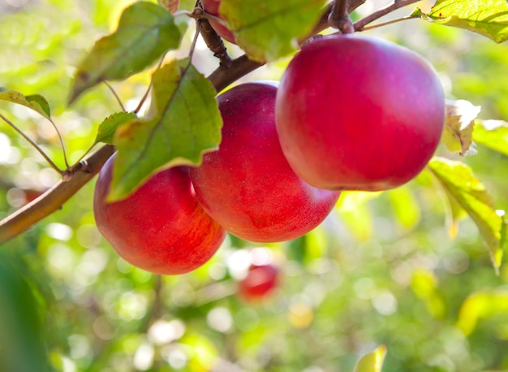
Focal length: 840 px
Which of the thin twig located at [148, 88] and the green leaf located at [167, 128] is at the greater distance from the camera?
The thin twig

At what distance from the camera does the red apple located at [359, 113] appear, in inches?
13 inches

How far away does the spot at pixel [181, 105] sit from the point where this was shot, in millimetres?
346 millimetres

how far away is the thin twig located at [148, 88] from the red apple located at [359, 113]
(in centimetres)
16 centimetres

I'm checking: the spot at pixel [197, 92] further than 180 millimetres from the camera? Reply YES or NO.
YES

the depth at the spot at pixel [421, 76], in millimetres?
345 millimetres

